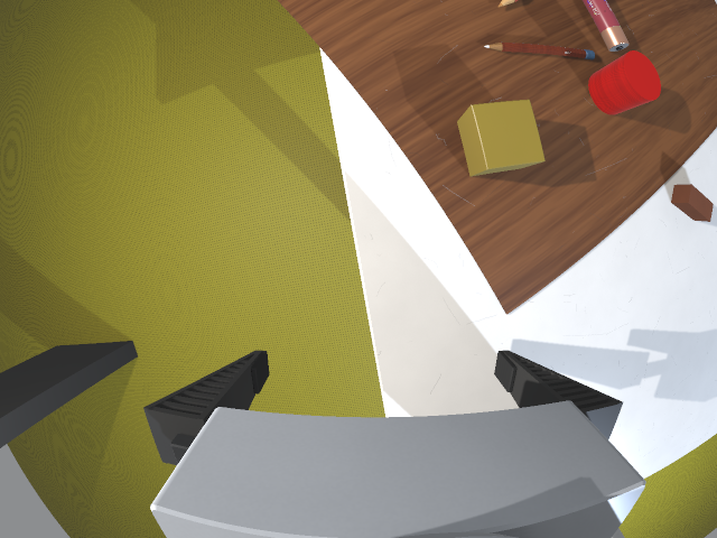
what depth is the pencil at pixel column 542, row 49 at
7.1 in
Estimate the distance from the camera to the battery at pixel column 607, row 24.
6.2 in
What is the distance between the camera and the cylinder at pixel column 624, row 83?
5.8 in
